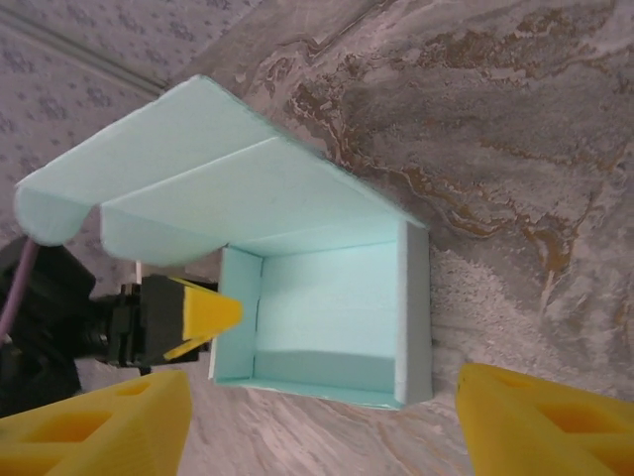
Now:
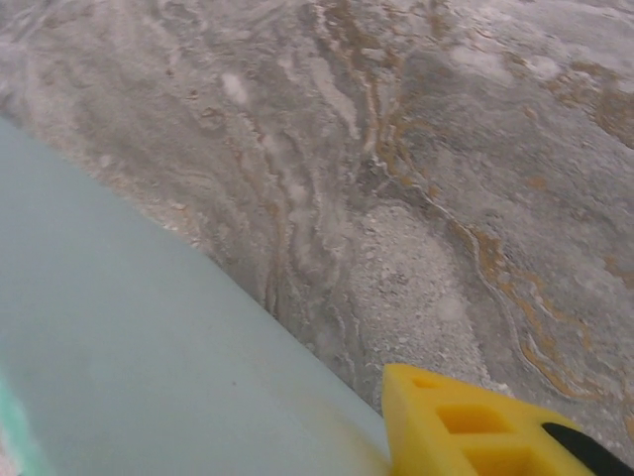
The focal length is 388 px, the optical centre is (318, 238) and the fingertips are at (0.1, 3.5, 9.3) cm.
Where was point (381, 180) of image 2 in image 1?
[349, 172]
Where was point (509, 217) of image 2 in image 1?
[420, 150]
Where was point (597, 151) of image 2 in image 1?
[455, 82]
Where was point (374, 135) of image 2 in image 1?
[338, 149]
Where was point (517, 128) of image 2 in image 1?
[409, 97]
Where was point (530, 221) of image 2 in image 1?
[432, 145]
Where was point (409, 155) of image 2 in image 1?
[359, 149]
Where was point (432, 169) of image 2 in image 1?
[372, 149]
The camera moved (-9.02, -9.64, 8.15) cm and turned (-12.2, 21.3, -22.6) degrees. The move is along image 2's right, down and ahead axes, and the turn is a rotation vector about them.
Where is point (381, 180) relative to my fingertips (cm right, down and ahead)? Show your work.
In image 1: (349, 172)
Lens distortion: small
With the camera's turn undone = (349, 172) rotated by (12.2, -21.3, 22.6) degrees = (246, 70)
Parallax in x = 246 - 381 = -135 px
Pixels from centre = 246 - 318 = -72 px
Depth = (focal length * move right - pixels from centre * move ahead) / parallax = (388 * (-9.02) - (-72) * 8.15) / (-135) = (-3499.76 - (-586.8)) / (-135) = -2912.96 / (-135) = 21.6 cm
Right of the camera = (x - centre x) * depth / focal length = (381 - 318) * 21.6 / 388 = 3.5 cm
Down from the camera = (y - centre y) * depth / focal length = (180 - 238) * 21.6 / 388 = -3.2 cm
From the fingertips = (right, down, depth) - fingertips = (3.5, -3.2, 21.6) - (0.1, 3.5, 9.3) = (3.4, -6.7, 12.3) cm
Between the fingers? no
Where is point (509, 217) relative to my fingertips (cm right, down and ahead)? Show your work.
In image 1: (420, 150)
Lens distortion: small
With the camera's turn undone = (420, 150) rotated by (12.2, -21.3, 22.6) degrees = (321, 85)
Parallax in x = 321 - 509 = -188 px
Pixels from centre = 321 - 318 = 3 px
Depth = (focal length * move right - pixels from centre * move ahead) / parallax = (388 * (-9.02) - 3 * 8.15) / (-188) = (-3499.76 - 24.45) / (-188) = -3524.21 / (-188) = 18.7 cm
Right of the camera = (x - centre x) * depth / focal length = (509 - 318) * 18.7 / 388 = 9.2 cm
Down from the camera = (y - centre y) * depth / focal length = (217 - 238) * 18.7 / 388 = -1.0 cm
From the fingertips = (right, down, depth) - fingertips = (9.2, -1.0, 18.7) - (0.1, 3.5, 9.3) = (9.1, -4.5, 9.4) cm
Between the fingers? no
